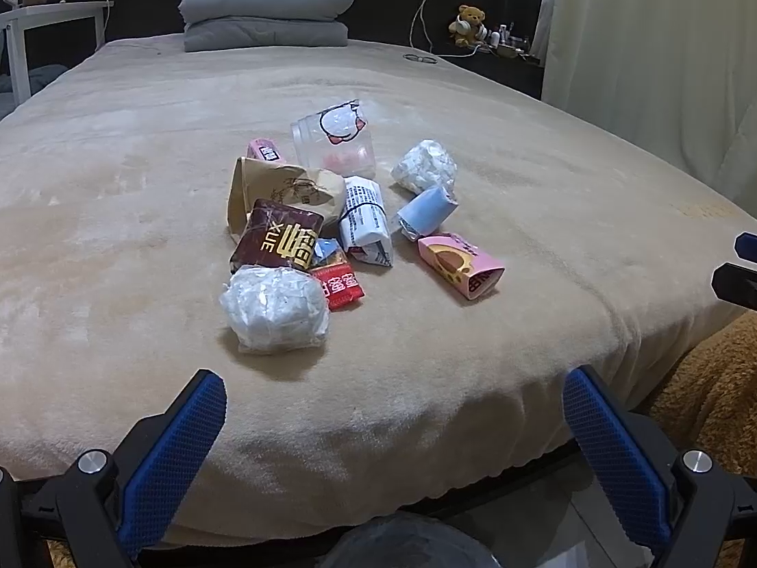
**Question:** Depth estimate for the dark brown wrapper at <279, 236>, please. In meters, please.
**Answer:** approx. 0.273 m

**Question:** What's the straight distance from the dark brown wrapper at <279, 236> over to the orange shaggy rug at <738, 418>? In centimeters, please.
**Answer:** approx. 43.4 cm

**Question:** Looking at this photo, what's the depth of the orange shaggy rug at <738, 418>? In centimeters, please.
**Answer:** approx. 28.3 cm

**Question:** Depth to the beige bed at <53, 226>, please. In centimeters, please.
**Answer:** approx. 28.4 cm

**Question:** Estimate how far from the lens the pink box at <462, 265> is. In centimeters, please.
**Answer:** approx. 31.3 cm

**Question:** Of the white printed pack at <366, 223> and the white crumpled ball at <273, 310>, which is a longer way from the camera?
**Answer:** the white printed pack

